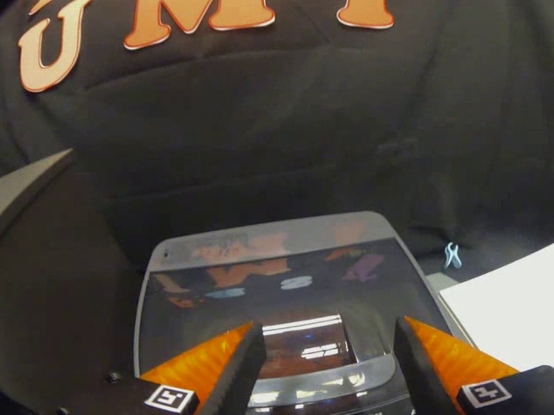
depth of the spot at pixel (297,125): 70.3cm
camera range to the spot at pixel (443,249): 110.9cm
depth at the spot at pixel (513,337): 27.2cm
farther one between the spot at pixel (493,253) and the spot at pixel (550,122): the spot at pixel (493,253)
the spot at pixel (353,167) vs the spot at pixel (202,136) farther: the spot at pixel (353,167)
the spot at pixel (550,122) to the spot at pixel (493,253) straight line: 73.6cm
